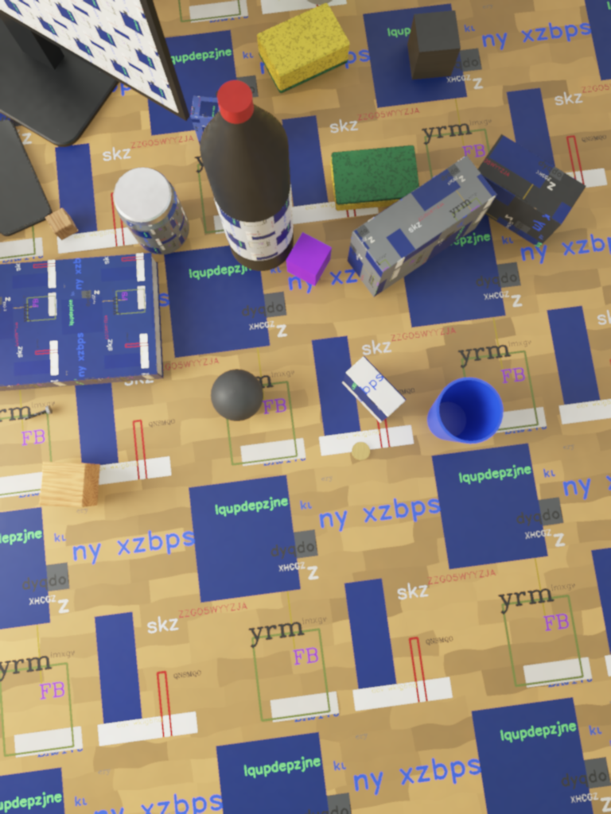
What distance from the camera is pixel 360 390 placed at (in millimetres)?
736

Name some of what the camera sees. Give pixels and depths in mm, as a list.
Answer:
- sponge [303, 48]: 818 mm

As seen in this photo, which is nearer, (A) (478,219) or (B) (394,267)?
(B) (394,267)

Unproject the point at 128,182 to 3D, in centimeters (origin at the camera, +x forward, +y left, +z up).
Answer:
(72.5, 21.3, 27.1)

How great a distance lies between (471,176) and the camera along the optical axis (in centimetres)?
73.2

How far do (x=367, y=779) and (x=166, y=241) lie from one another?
28.42 inches

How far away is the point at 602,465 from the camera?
30.99 inches

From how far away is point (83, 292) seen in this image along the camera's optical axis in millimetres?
781

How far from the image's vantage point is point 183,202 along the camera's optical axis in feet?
2.731

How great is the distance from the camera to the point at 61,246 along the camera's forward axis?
2.707 feet

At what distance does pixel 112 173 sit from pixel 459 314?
20.37 inches

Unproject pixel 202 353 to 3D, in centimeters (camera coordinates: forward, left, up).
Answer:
(80.6, 13.8, 7.2)

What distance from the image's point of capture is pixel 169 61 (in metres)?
0.633

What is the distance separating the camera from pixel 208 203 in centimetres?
83.2

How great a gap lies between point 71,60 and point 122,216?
0.977ft

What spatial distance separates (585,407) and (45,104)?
84.8 cm

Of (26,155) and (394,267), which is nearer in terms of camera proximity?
(394,267)

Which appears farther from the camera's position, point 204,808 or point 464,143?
point 464,143
